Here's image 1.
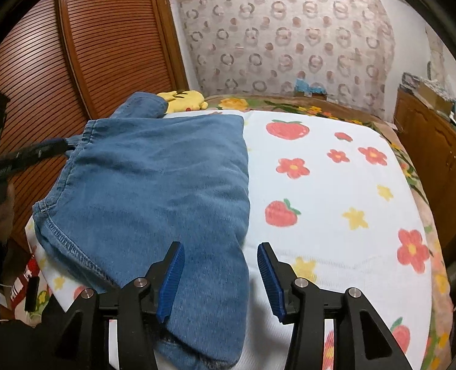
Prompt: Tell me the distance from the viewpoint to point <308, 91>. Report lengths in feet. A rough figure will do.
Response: 5ft.

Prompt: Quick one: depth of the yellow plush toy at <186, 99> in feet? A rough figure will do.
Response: 3ft.

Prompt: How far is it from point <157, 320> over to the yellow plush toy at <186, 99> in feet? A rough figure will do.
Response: 4ft.

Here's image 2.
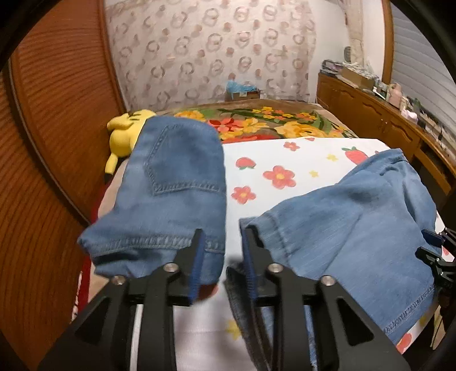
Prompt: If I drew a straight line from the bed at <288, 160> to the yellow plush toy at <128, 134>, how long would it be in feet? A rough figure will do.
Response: 2ft.

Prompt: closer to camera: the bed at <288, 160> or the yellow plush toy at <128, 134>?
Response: The bed.

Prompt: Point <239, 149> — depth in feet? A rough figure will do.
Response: 1ft.

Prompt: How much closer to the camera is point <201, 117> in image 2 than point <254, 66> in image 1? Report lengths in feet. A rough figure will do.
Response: 2ft.

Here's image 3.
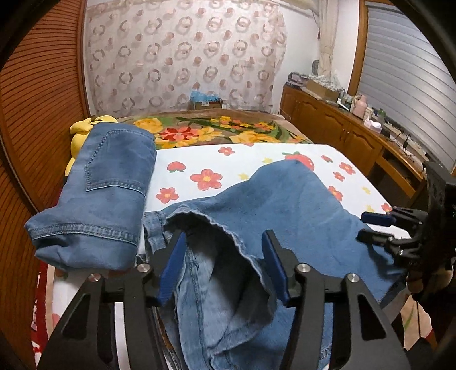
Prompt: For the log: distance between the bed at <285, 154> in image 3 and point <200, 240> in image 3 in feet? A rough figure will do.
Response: 1ft.

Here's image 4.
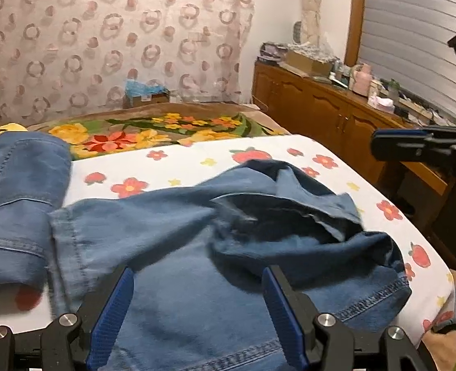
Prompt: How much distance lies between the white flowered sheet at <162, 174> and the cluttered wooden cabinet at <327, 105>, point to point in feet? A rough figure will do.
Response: 5ft.

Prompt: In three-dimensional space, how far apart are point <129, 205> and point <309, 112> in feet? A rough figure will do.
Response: 5ft.

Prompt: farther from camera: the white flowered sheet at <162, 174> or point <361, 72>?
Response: Point <361, 72>.

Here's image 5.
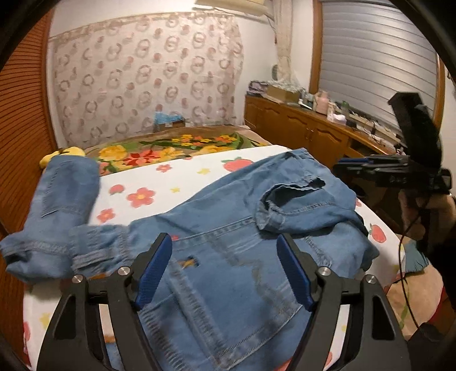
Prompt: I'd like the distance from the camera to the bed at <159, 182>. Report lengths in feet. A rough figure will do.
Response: 1ft.

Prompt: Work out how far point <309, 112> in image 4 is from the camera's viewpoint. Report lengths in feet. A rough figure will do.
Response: 5ft.

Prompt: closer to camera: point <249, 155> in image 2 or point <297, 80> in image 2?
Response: Point <249, 155> in image 2.

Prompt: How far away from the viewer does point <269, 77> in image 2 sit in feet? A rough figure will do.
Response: 5ft.

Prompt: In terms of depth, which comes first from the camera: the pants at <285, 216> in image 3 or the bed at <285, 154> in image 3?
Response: The pants.

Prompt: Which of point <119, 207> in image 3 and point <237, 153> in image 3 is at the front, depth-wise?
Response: Point <119, 207> in image 3.

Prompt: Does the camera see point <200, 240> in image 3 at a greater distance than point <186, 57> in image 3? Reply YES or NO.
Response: NO.

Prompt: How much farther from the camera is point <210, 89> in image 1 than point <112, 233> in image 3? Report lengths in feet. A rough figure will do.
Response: 6ft.

